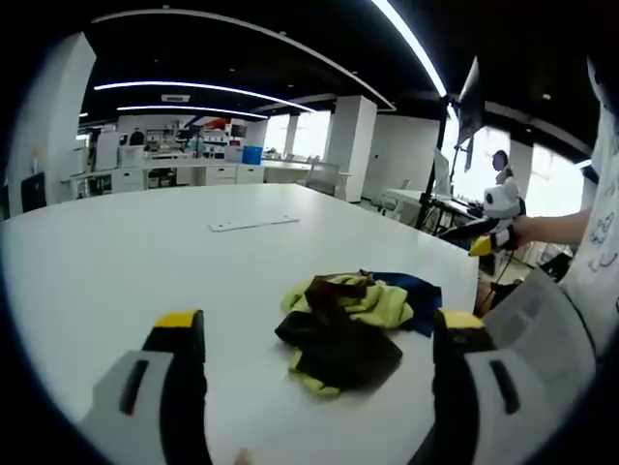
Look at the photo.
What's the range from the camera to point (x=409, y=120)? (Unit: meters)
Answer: The depth is 4.254 m.
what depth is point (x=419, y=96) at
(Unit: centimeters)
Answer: It's about 334.0 cm away.
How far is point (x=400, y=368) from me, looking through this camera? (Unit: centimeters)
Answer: 19.8 cm.
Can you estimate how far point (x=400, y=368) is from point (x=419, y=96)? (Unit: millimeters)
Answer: I'd say 4832 mm.
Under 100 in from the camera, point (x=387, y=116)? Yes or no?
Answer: No.
